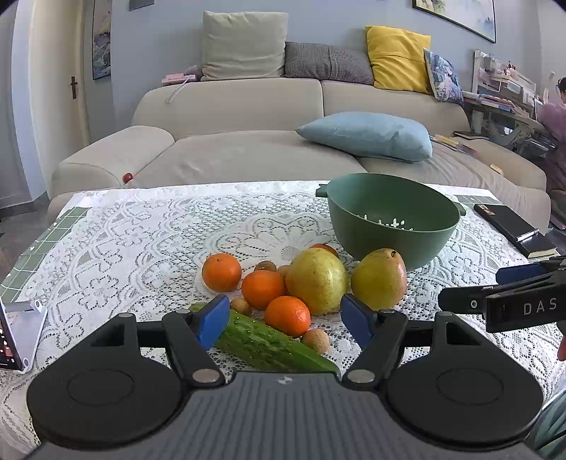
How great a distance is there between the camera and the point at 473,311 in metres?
0.131

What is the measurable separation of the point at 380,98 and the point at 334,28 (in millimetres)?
509

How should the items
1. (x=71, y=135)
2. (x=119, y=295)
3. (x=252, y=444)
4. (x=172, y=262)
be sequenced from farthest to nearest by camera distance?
(x=71, y=135), (x=172, y=262), (x=119, y=295), (x=252, y=444)

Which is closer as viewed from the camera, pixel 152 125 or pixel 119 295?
pixel 119 295

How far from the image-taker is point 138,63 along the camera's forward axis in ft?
3.678

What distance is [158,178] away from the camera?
656mm

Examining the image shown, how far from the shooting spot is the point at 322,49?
3.762 ft

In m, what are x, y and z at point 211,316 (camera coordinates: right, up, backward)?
(-0.033, -0.036, -0.112)

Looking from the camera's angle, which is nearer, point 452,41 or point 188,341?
point 188,341

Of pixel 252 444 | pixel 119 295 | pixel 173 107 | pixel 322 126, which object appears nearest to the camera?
pixel 252 444

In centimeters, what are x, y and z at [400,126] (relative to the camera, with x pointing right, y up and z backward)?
(37.8, 35.7, -74.6)

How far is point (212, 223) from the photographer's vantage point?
0.441 metres

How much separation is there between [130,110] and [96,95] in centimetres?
139.6

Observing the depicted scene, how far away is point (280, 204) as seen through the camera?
499mm

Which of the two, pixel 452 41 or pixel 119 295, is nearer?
pixel 119 295

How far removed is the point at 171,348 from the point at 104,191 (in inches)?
26.68

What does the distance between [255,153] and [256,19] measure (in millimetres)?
897

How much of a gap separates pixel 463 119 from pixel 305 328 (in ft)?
5.616

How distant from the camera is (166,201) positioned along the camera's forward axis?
0.515 metres

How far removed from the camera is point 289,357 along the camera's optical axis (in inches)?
7.63

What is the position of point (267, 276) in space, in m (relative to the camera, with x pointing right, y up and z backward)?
(-0.017, -0.040, -0.266)

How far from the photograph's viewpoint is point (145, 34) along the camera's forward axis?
103.0cm

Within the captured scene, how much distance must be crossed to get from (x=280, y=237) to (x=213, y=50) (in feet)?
4.005
